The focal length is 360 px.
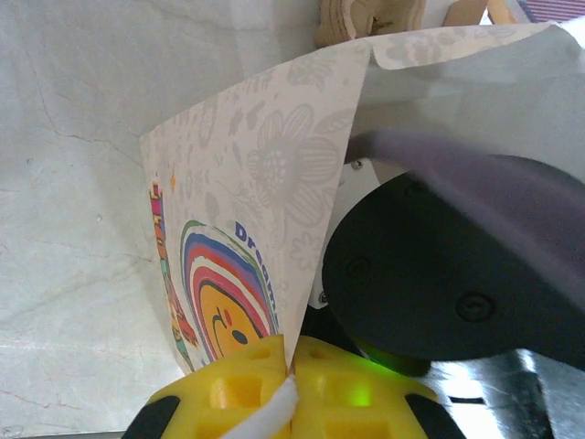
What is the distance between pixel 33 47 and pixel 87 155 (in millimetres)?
79

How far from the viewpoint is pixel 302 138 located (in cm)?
8.5

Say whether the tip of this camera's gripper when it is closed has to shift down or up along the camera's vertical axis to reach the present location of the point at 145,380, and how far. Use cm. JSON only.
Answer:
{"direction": "down", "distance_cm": 10.8}

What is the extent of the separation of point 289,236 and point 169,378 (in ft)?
0.988

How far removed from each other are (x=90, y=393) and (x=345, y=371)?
0.998 ft

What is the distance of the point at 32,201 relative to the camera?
0.844ft

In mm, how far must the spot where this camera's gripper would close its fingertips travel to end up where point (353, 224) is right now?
38

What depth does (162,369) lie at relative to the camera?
0.325 metres

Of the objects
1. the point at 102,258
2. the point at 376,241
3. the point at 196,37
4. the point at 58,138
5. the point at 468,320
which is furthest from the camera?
the point at 196,37

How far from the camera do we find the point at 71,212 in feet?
0.892

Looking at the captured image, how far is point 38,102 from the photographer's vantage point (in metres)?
0.253

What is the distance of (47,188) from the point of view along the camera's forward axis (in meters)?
0.261

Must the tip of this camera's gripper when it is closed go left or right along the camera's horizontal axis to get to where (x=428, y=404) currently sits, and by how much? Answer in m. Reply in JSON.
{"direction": "right", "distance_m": 0.023}

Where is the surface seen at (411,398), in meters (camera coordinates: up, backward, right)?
(-0.031, -0.061, 0.021)

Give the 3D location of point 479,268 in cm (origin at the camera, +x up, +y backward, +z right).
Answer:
(-0.9, -6.7, 3.6)

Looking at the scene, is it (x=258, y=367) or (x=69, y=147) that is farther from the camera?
(x=69, y=147)

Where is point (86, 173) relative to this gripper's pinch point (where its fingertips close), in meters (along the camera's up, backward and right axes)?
(0.072, -0.182, -0.156)

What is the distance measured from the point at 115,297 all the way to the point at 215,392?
263 mm

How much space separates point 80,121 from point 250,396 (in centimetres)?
27.0

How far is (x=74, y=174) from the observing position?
27.0cm

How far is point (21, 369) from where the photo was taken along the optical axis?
265 millimetres

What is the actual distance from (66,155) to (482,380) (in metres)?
0.295

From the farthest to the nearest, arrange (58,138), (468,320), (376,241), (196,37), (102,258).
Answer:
1. (196,37)
2. (102,258)
3. (58,138)
4. (376,241)
5. (468,320)

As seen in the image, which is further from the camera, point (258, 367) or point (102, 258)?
point (102, 258)

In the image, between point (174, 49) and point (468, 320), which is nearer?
point (468, 320)

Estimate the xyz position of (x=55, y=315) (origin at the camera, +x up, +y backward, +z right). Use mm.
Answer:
(-72, -273, -178)

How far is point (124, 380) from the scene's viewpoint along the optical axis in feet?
1.010
